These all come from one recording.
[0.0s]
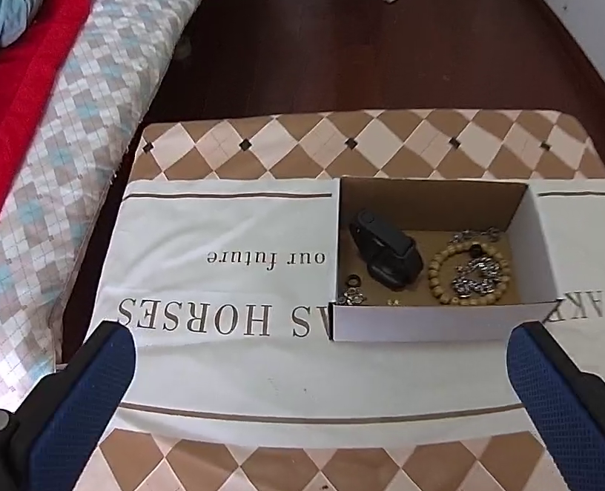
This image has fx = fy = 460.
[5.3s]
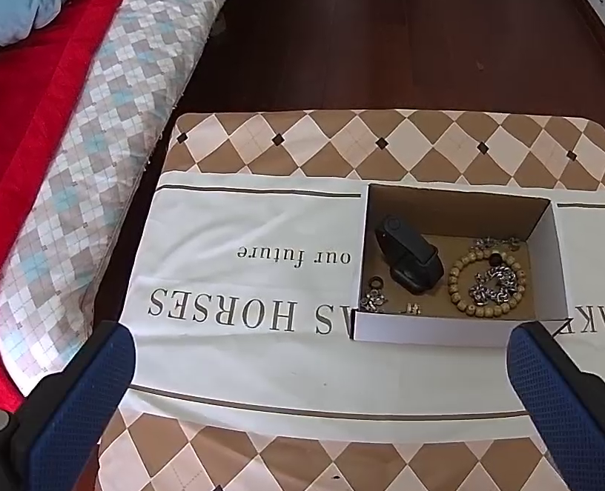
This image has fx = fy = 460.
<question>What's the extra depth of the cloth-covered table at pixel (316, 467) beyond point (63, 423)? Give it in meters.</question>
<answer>0.272 meters</answer>
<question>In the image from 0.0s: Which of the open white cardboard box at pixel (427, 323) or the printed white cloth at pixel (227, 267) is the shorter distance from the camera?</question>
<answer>the open white cardboard box</answer>
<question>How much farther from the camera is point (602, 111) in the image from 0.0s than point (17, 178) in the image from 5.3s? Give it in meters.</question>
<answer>0.704 meters</answer>
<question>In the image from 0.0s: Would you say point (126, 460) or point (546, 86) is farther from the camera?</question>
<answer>point (546, 86)</answer>
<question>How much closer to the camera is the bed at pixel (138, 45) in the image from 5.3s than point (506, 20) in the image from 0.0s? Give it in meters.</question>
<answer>0.870 meters</answer>
